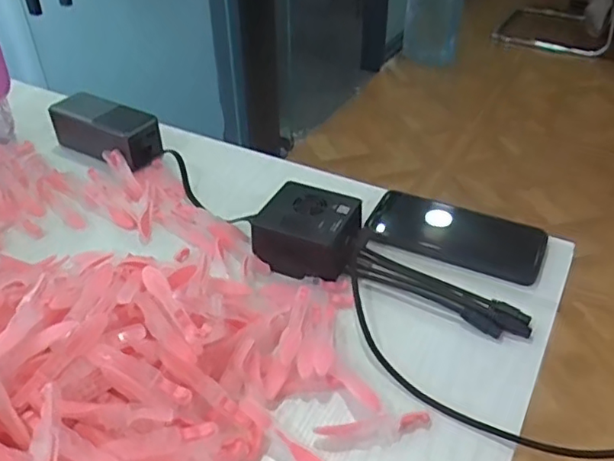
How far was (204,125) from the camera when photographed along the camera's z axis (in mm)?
1888

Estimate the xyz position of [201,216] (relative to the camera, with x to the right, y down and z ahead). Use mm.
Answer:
(-102, -14, 551)

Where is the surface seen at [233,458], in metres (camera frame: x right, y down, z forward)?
(-0.046, 0.142, 0.355)

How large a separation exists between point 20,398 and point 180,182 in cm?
29.9

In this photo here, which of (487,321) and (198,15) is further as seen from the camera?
(198,15)

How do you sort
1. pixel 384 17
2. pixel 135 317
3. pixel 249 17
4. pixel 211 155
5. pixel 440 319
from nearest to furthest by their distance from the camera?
pixel 135 317 → pixel 440 319 → pixel 211 155 → pixel 249 17 → pixel 384 17

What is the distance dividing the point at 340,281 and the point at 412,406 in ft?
0.427

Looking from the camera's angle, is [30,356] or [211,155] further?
[211,155]

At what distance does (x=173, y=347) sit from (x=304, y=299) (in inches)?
4.52

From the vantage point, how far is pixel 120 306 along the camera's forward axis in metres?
0.404

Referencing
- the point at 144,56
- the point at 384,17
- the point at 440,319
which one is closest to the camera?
the point at 440,319

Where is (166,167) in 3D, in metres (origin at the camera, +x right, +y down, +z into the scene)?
(-0.155, -0.070, 0.631)

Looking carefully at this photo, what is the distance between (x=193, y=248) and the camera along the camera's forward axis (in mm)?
529

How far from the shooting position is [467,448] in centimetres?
37.4

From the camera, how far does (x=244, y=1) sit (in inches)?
59.37

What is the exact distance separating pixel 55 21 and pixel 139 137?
1600mm

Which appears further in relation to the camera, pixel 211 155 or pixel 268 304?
pixel 211 155

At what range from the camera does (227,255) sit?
52.1cm

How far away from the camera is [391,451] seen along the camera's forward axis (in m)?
0.372

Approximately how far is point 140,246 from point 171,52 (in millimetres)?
1415

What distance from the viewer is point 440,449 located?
37.4 cm

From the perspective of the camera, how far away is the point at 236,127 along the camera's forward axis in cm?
177.3

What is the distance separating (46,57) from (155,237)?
1825 millimetres
